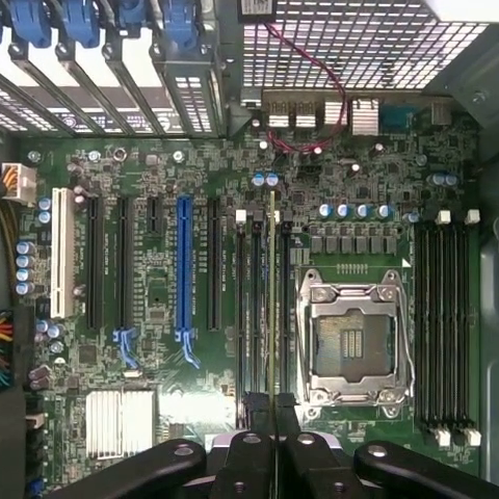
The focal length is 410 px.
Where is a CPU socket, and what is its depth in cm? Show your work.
Location: (353, 356)
Endpoints: (355, 284), (355, 404)
Size in pixels = 404 - 284 = 120 px
True size ≈ 8.2 cm
Distance = focal length × true size / size in pixels = 410 × 8.2 / 120 = 28.0 cm
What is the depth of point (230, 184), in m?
0.28
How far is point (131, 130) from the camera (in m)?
0.27
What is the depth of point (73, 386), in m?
0.28
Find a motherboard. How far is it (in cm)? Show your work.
Location: (200, 272)
Endpoints: (34, 307), (479, 291)
Size in pixels = √((479 - 34)² + (307 - 291)²) = 445 px
True size ≈ 30.8 cm
Distance = focal length × true size / size in pixels = 410 × 30.8 / 445 = 28.4 cm
